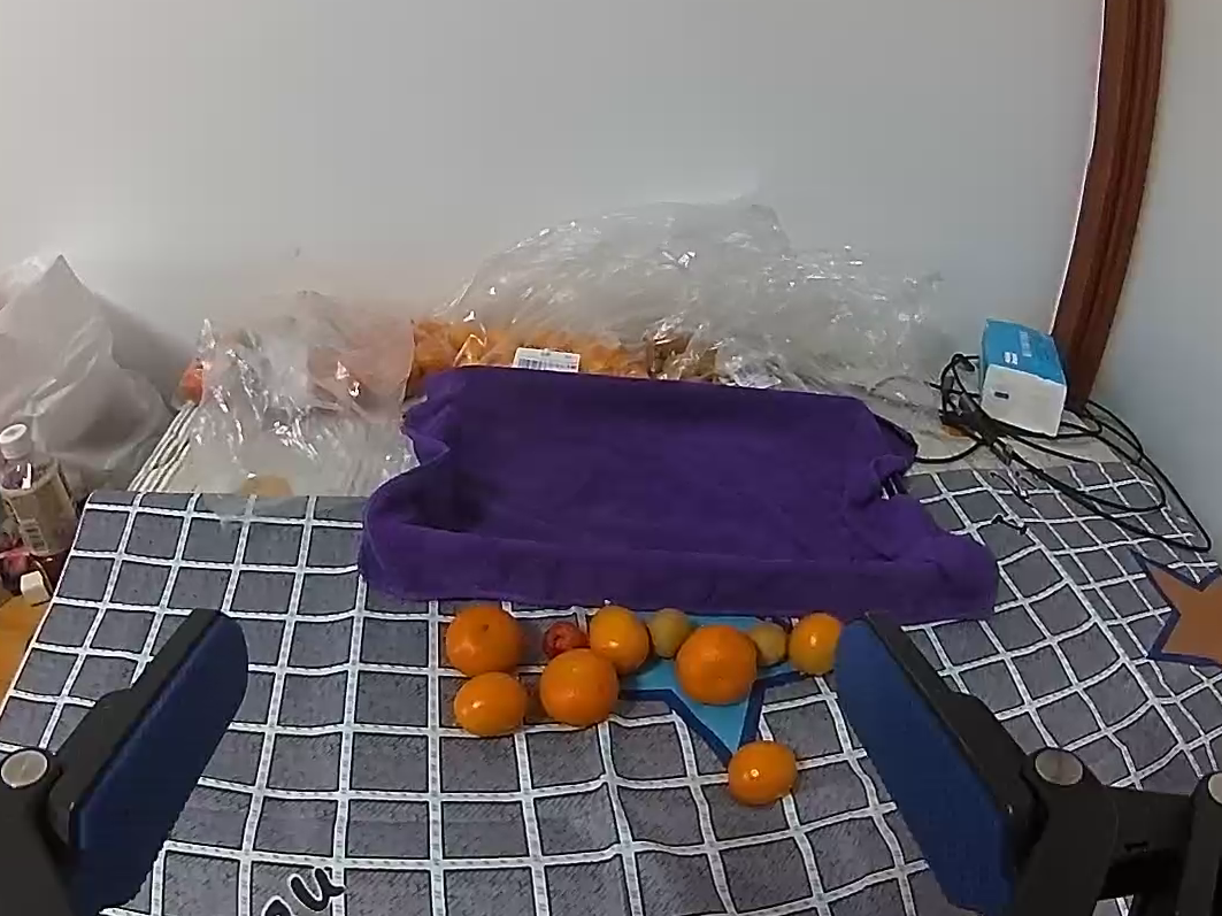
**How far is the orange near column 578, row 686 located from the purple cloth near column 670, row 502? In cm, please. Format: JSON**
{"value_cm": 18.5}

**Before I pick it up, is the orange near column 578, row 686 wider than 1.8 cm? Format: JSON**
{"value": true}

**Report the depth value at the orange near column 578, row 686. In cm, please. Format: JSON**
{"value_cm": 32.1}

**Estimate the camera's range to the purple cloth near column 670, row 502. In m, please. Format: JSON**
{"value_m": 0.477}

